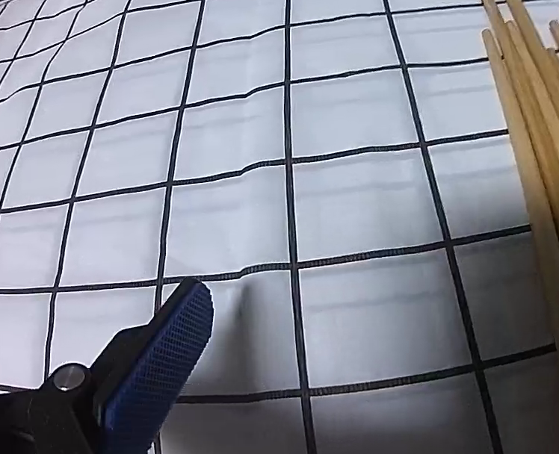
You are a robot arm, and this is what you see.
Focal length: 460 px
Input: Between the point at (75,69) and the point at (204,378), which is further from where the shot was taken?
Output: the point at (75,69)
Input: How much farther from the viewer is the point at (497,111) than the point at (498,237) in cm?
Output: about 2.1 cm
Input: Say the depth of the point at (538,302). Measure in cm.
Output: about 11.4 cm
